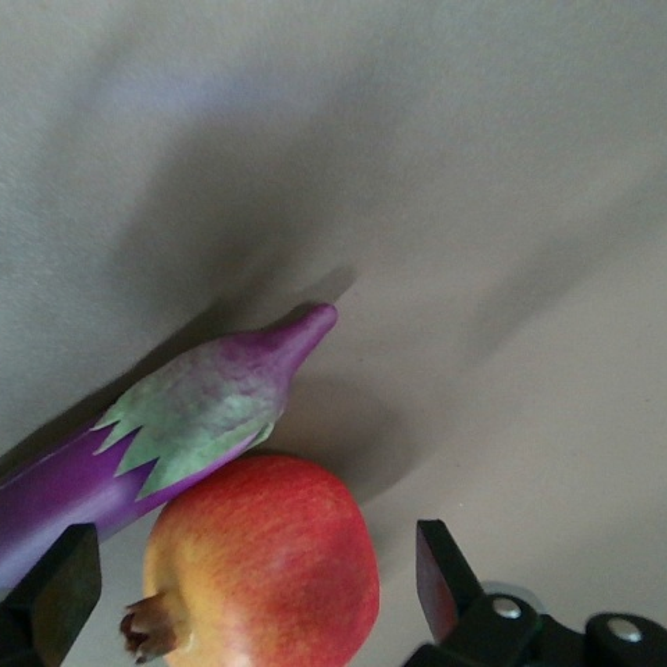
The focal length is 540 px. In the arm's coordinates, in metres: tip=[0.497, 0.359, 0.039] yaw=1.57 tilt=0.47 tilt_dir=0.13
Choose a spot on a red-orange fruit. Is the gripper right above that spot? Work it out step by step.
Red-orange fruit: at (264, 562)
Going straight down, the gripper lands at: (258, 531)
Offset right in the picture ~ 0.001 m
Offset up in the picture ~ -0.001 m
Picture right, in the arm's axes = (cos(yaw), sin(yaw)) = (cos(1.57), sin(1.57)) = (0.001, 1.000)
Picture up, in the arm's axes = (-sin(yaw), cos(yaw)) = (-1.000, 0.001)
Move = offset right * picture right + offset up * picture up = 0.001 * (0.001, 1.000) + (-0.001) * (-1.000, 0.001) = (0.001, 0.001) m
New position = tip + move = (0.497, 0.359) + (0.001, 0.001) = (0.498, 0.360) m
Length of the move = sqrt(0.001**2 + 0.001**2) = 0.001 m
Lined up (within 0.02 m)? 0.001 < 0.02, so yes
